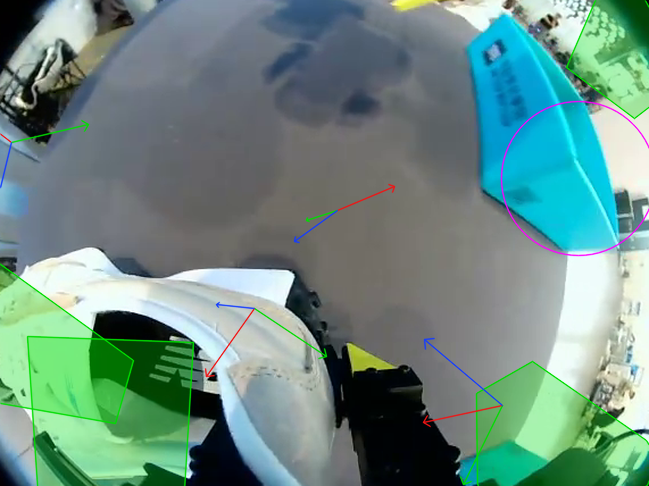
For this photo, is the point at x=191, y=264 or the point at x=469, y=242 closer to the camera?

the point at x=191, y=264

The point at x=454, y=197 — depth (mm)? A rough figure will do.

approx. 241 mm

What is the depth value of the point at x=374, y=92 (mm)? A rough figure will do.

approx. 236 mm

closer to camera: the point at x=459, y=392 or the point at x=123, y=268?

the point at x=123, y=268

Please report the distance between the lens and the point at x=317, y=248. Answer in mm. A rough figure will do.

approx. 207 mm

